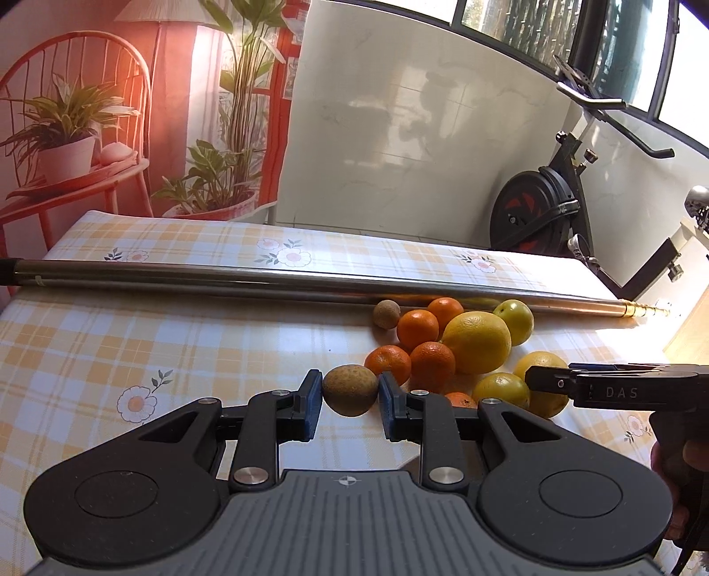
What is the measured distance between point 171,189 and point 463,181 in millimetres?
1231

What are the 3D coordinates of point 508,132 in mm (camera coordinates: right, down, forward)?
(739, -770, 1260)

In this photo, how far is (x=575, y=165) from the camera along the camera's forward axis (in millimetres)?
929

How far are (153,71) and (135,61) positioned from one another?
57 mm

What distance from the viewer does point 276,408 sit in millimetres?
93

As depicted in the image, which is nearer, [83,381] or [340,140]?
[83,381]

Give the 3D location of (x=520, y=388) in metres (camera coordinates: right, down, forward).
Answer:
(0.127, 0.066, 0.216)

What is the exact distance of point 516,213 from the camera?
4.072ft

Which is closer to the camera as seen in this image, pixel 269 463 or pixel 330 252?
pixel 269 463

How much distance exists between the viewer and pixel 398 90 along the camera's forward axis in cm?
111.7

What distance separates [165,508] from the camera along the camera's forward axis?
4.5 cm

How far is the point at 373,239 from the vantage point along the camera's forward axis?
0.452 metres

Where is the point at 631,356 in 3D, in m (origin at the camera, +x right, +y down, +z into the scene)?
(0.411, 0.082, 0.345)

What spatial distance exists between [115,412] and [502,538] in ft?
0.773

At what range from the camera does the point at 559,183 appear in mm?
1002

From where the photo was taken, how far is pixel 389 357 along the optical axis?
0.237 m

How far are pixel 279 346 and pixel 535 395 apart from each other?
20.8 centimetres

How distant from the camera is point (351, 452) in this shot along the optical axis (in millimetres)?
203

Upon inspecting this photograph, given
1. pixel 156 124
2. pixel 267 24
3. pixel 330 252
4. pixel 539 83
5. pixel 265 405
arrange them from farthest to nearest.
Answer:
1. pixel 539 83
2. pixel 267 24
3. pixel 156 124
4. pixel 330 252
5. pixel 265 405

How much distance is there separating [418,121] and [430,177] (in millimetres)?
268

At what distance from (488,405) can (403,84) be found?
135.6 centimetres

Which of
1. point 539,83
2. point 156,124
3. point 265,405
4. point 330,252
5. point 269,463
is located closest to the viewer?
point 269,463

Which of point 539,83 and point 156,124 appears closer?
point 156,124
